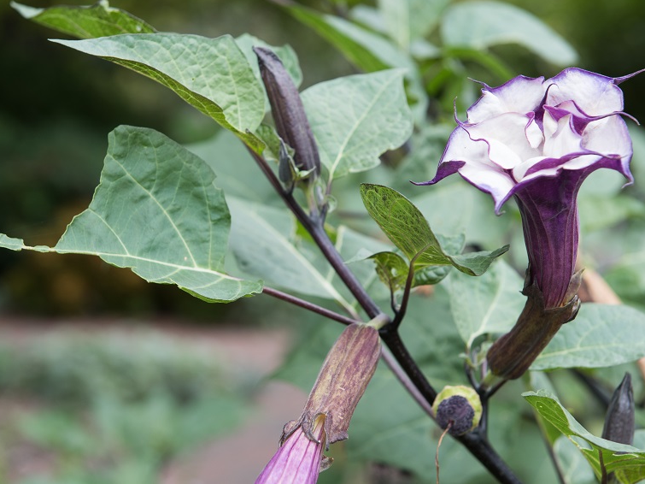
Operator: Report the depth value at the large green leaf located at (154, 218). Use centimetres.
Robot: about 59.4 centimetres
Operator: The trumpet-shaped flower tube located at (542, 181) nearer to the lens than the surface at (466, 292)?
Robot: yep
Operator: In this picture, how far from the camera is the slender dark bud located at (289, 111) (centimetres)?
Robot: about 61.7 centimetres
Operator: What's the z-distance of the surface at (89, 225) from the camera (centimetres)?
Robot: about 56.9 centimetres
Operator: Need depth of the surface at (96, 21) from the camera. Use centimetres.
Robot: about 63.1 centimetres
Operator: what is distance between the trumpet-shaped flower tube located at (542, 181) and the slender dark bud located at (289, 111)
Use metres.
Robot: about 0.155 metres
